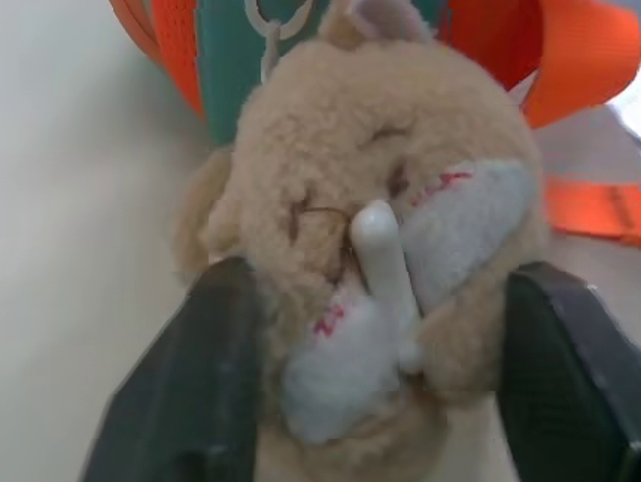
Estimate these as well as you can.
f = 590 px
Is it the point at (209, 36) or the point at (360, 476) that's farther from the camera?
the point at (209, 36)

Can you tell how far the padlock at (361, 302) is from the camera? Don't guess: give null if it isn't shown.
null

I want to know how far the toy at (380, 239) is from the camera. Don't guess: give null if it isn't shown.
8.9 cm

